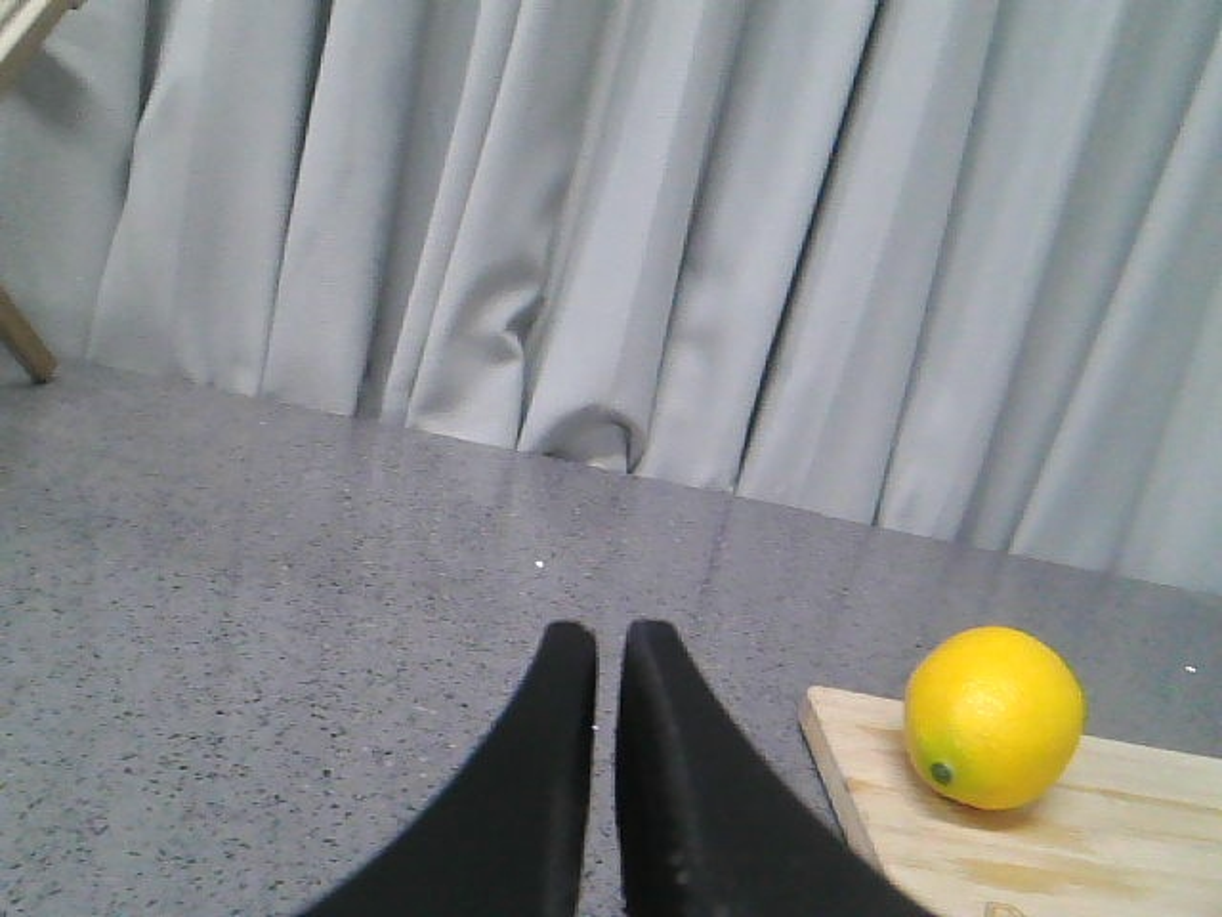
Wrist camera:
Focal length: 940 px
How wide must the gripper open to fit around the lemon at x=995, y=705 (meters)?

0.078

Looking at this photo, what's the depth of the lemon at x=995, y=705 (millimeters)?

369

